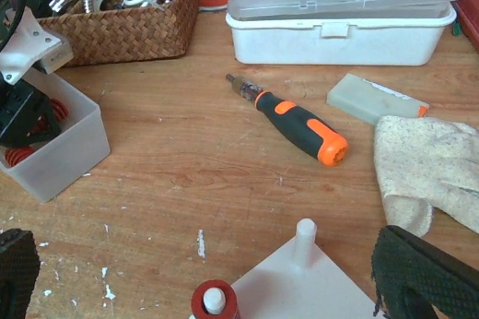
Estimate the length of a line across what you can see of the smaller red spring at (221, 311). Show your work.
Real span ≈ 2.8 cm
Opposite edges: (194, 317), (238, 308)
Span in pixels = √((238 − 194)² + (317 − 308)²) = 45 px
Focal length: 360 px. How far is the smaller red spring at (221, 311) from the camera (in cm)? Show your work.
Depth = focal length × real span ÷ span in pixels = 360 × 2.8 ÷ 45 = 22.4 cm
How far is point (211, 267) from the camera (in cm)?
31.1
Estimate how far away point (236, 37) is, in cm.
47.3
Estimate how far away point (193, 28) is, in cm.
59.5
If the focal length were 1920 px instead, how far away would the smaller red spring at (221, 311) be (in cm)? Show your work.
Depth = focal length × real span ÷ span in pixels = 1920 × 2.8 ÷ 45 = 119.5 cm
